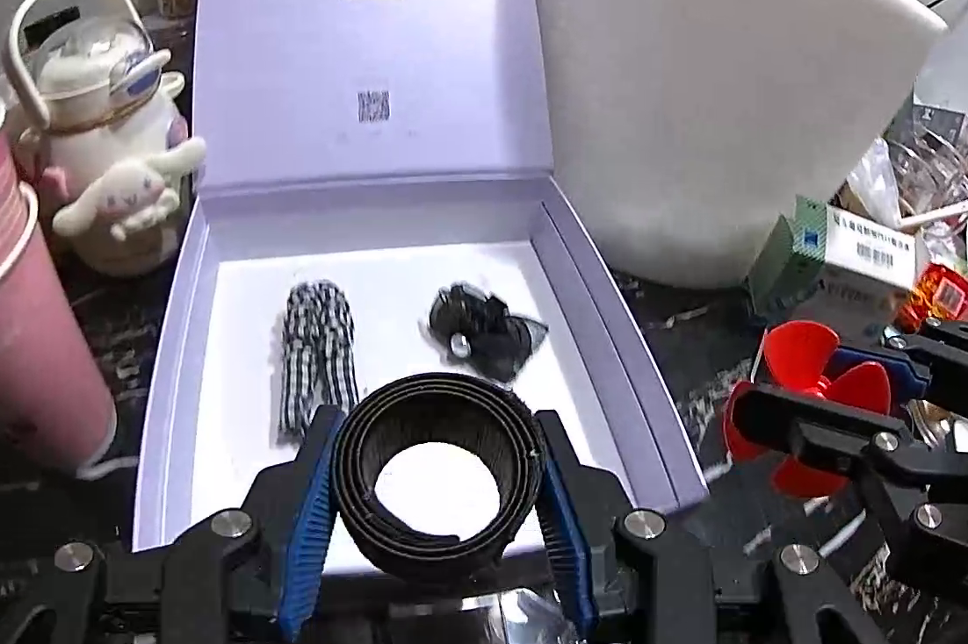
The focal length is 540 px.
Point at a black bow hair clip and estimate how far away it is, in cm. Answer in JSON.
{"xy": [483, 330], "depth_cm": 28.1}
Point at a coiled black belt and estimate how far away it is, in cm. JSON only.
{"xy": [441, 479], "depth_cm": 24.4}
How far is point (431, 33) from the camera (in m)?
0.316
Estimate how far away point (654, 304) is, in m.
0.339
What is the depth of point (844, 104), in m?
0.239
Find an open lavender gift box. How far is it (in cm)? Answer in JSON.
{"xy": [646, 391], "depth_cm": 23.7}
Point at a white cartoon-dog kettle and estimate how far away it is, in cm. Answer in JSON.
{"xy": [105, 137], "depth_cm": 25.1}
